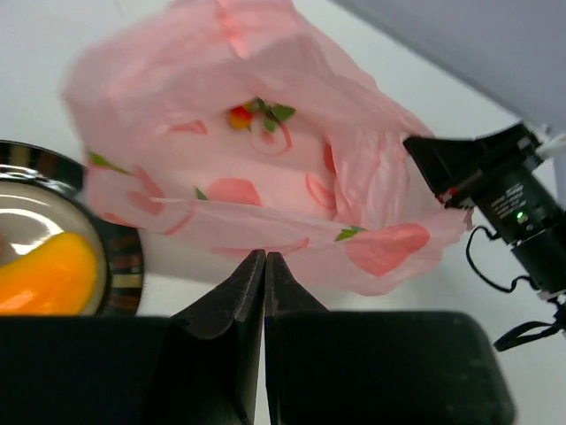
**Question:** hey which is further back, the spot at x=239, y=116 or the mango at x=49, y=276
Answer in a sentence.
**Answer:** The farther one is the spot at x=239, y=116.

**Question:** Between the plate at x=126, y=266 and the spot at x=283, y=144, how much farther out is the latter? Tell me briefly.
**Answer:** 12.6 centimetres behind.

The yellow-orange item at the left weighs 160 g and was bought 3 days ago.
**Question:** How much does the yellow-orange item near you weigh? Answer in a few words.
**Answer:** 160 g

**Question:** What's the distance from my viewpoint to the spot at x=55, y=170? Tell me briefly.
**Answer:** Roughly 29.4 centimetres.

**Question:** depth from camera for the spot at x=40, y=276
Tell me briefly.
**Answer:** 26.1 centimetres.

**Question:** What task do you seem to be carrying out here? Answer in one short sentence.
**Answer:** I seem to be handling a bag, probably to put food in it or take food out.

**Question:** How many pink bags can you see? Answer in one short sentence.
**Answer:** There is one pink bag.

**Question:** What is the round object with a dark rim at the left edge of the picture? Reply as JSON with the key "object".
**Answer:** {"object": "plate"}

